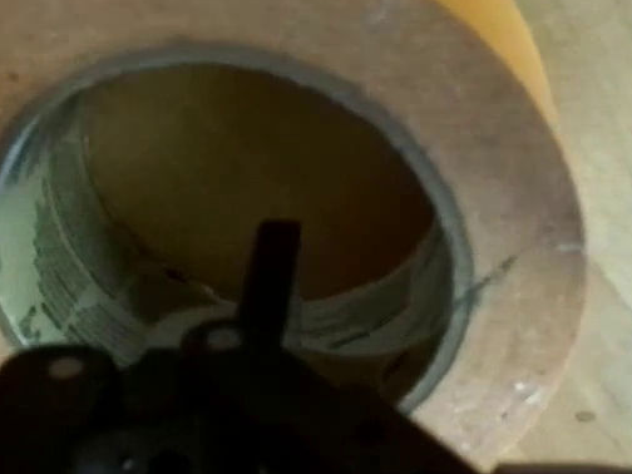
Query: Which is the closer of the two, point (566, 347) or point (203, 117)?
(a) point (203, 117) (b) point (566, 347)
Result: b
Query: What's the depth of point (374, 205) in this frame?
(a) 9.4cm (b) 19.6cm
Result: b
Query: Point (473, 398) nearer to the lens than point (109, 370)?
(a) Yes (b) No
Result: b
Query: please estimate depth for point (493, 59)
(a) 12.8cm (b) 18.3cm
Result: a
